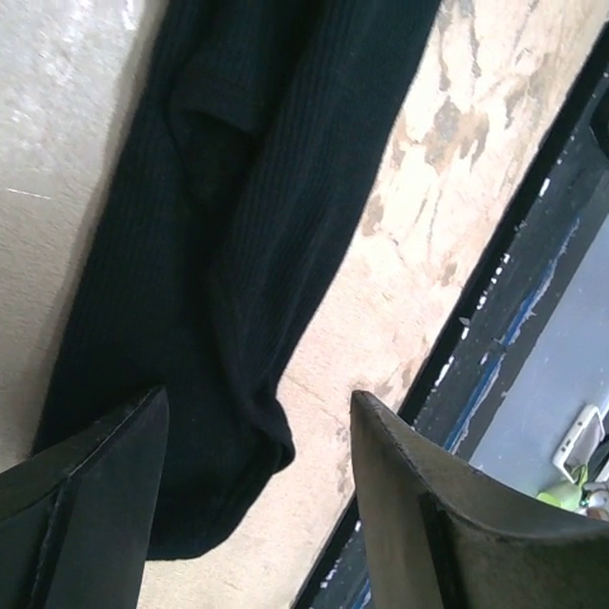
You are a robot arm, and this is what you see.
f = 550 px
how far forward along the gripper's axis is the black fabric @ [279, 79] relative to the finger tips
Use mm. 47
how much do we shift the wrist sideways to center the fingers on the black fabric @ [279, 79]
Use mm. right by 6
